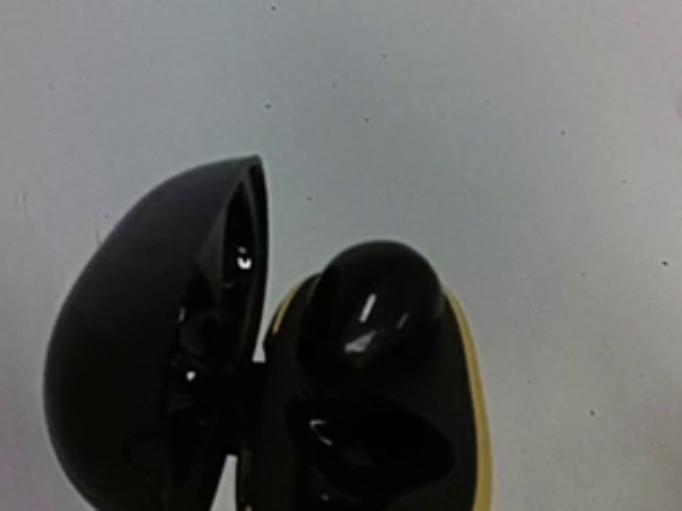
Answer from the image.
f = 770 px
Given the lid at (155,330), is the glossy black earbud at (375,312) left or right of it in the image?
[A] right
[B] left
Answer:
A
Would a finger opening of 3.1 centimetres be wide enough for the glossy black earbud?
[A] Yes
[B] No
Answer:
A
